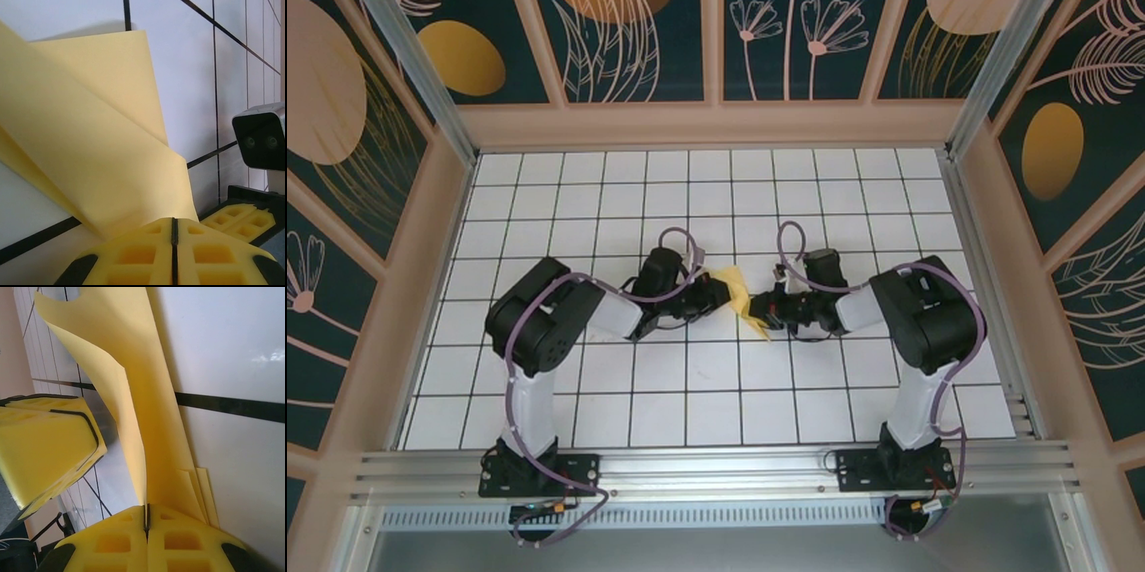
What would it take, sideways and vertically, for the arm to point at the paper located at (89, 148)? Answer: 1.2 inches to the left; 1.4 inches up
